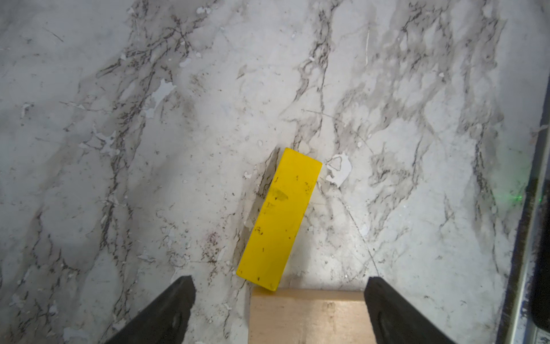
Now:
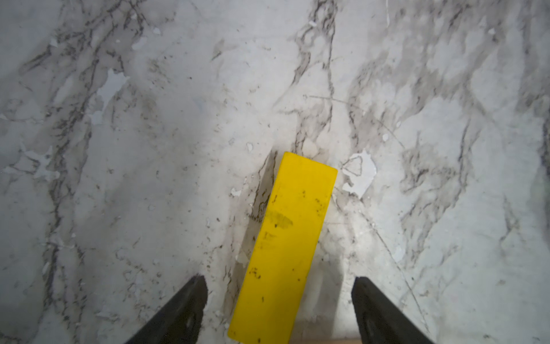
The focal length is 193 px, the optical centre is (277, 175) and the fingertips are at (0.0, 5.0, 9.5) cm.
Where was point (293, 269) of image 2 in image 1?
[286, 230]
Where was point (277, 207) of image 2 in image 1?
[277, 185]
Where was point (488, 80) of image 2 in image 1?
[437, 109]
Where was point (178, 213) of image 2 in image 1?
[204, 186]
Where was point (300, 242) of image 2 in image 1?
[292, 211]
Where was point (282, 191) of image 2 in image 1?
[281, 174]
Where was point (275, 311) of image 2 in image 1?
[271, 258]
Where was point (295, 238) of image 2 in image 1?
[289, 208]
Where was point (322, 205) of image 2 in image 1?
[309, 187]
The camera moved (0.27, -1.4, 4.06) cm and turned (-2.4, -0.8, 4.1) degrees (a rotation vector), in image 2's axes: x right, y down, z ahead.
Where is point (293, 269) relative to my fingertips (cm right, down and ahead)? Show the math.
In image 1: (286, 230)
Lens distortion: small
With the camera's turn undone = (286, 230) rotated by (2.4, 0.8, -4.1) degrees = (292, 221)
Shift in y = 221 - 269 = -48 px
Pixels from centre = 221 - 175 = 46 px
Depth = (focal length × move down - pixels from centre × move ahead) / shift = (193 × (-1.4) - 46 × 4.06) / (-48) = (-270.2 - 186.76) / (-48) = -456.96 / (-48) = 9.5 cm
Right of the camera ≈ 0.8 cm
Down from the camera ≈ 4.4 cm
From the fingertips = (right, down, depth) - fingertips = (0.8, 4.4, 9.5) - (0.0, 5.0, 9.5) = (0.8, -0.6, 0.0) cm
Would the fingertips close on that exact spot? yes
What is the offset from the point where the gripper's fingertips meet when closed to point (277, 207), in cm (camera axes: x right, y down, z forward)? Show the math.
In image 1: (277, 185)
Lens distortion: small
With the camera's turn undone = (277, 185) rotated by (2.4, 0.8, -4.1) degrees = (280, 177)
Shift in y = 177 - 207 = -30 px
Pixels from centre = 177 - 175 = 2 px
Depth = (focal length × move down - pixels from centre × move ahead) / shift = (193 × (-1.4) - 2 × 4.06) / (-30) = (-270.2 - 8.12) / (-30) = -278.32 / (-30) = 9.3 cm
Right of the camera = (x - centre x) × depth / focal length = (277 - 277) × 9.3 / 193 = 0.0 cm
Down from the camera = (y - centre y) × depth / focal length = (207 - 175) × 9.3 / 193 = 1.5 cm
From the fingertips = (right, down, depth) - fingertips = (0.0, 1.5, 9.3) - (0.0, 5.0, 9.5) = (0.0, -3.5, -0.2) cm
Would the fingertips close on that exact spot? no
